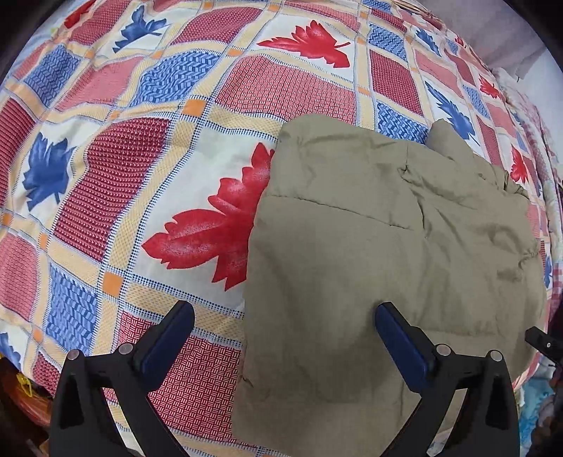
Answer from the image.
**the depth at the surface at (312,367), in m?**
It's 0.108 m away.

**the depth at the surface at (157,185), in m?**
It's 0.158 m away.

**the depth at the surface at (431,171), in m?**
It's 0.150 m away.

**the depth at the surface at (126,321), in m?**
It's 0.133 m away.

**the depth at the surface at (178,401), in m?**
It's 0.130 m away.

**the depth at the surface at (307,54), in m?**
It's 0.217 m away.

**From the viewpoint of this shot, is the surface at (159,367) under 0.1 m away? (yes/no)**
yes

